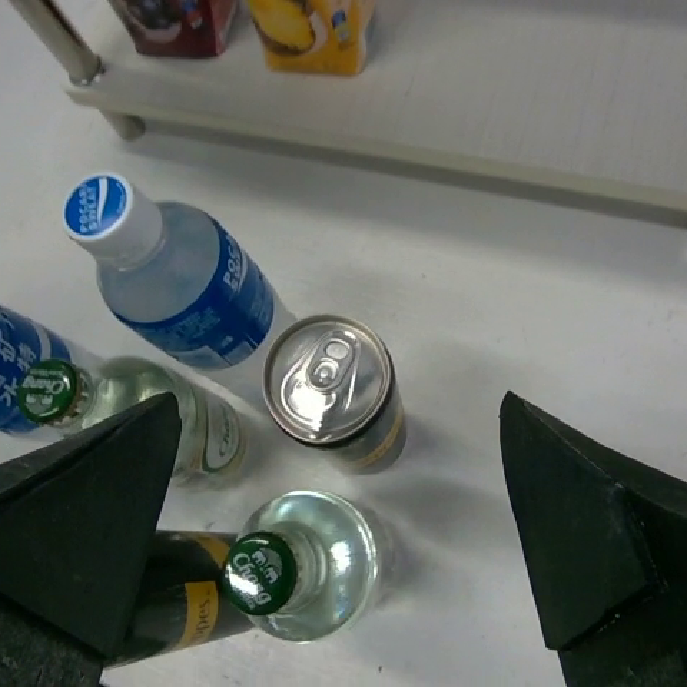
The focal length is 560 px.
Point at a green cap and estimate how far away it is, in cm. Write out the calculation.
Position in the image: (261, 566)
Opposite edges: (260, 533), (260, 614)
Apparent size = 614 - 533 = 81 px
Real size ~ 2.7 cm
Depth = focal length * real size / apparent size = 560 * 2.7 / 81 = 18.7 cm
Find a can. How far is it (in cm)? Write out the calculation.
Position in the image: (331, 390)
Opposite edges: (270, 410), (397, 383)
Apparent size = sqrt((397 - 270)**2 + (410 - 383)**2) = 130 px
Real size ~ 5.4 cm
Depth = focal length * real size / apparent size = 560 * 5.4 / 130 = 23.3 cm
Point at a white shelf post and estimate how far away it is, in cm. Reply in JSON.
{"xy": [82, 63], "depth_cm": 41.1}
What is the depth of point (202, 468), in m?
0.317
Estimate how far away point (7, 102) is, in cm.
52.5
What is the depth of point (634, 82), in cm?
34.8
